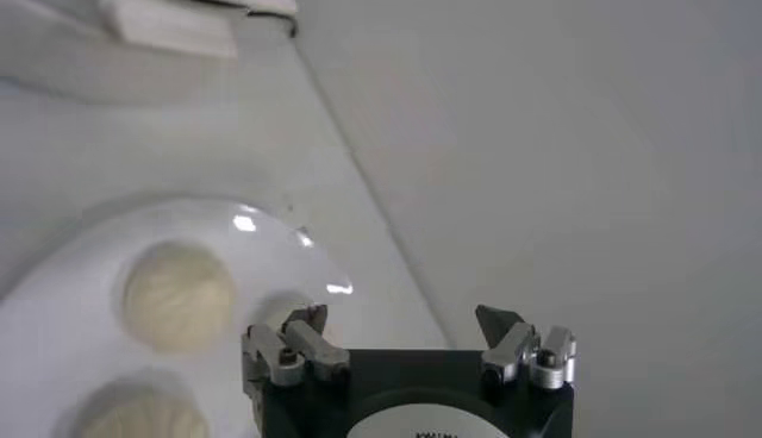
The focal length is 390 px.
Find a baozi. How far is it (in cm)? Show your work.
Pixel: (179, 294)
Endpoints: (124, 291), (233, 306)
Span in the image = √((233 − 124)² + (306 − 291)²) = 110 px
True span ≈ 8.5 cm
Depth = focal length × true span / span in the image = 390 × 8.5 / 110 = 30.1 cm
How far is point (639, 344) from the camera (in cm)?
44.9
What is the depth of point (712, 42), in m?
0.36
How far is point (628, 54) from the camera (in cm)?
39.2
